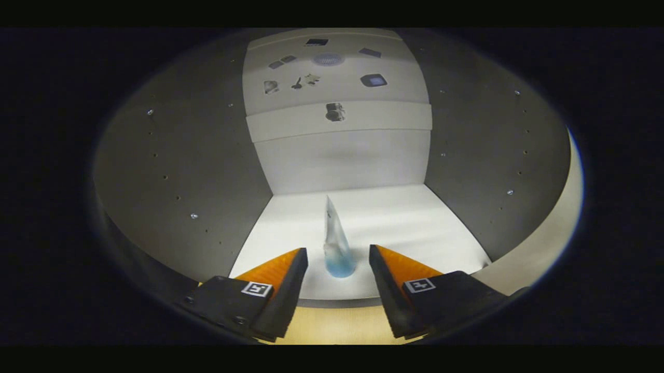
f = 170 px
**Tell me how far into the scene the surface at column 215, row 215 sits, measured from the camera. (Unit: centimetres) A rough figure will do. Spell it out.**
twenty centimetres

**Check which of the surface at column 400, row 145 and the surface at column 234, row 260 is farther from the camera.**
the surface at column 400, row 145

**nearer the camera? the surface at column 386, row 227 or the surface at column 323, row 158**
the surface at column 386, row 227

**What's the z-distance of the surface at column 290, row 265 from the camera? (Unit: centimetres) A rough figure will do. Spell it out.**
twelve centimetres

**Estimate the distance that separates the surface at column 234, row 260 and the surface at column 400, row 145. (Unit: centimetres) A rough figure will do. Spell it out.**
forty-one centimetres

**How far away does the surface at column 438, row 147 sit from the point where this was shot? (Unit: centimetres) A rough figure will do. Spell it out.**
twenty-nine centimetres

